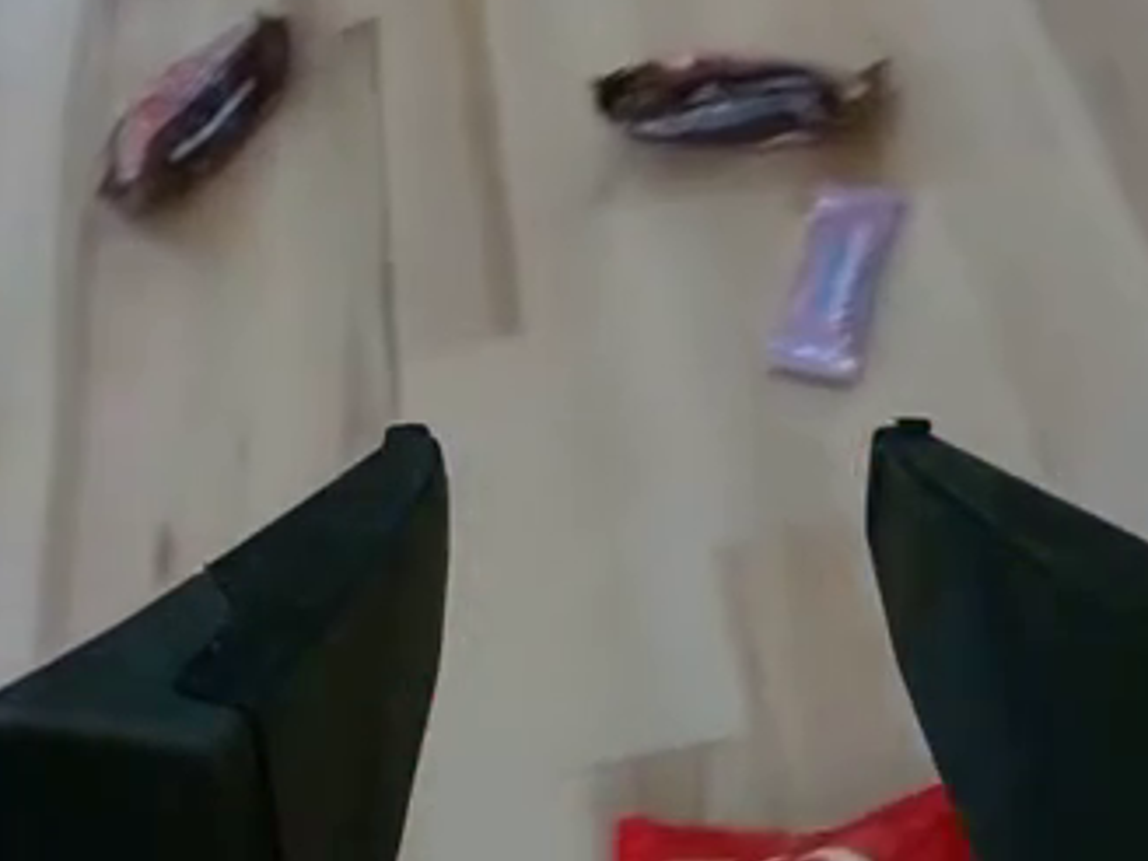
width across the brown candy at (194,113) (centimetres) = 3.9
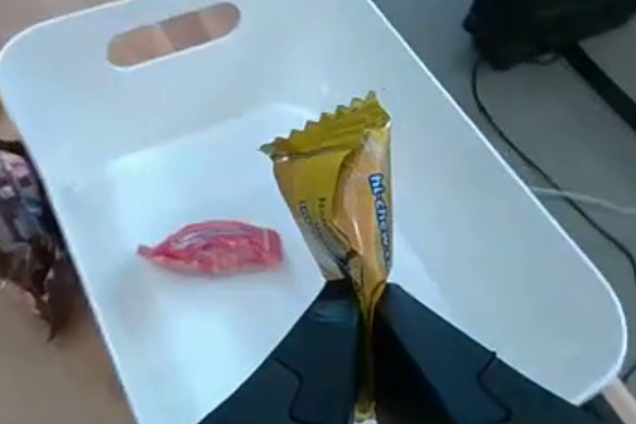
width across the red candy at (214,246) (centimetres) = 2.2
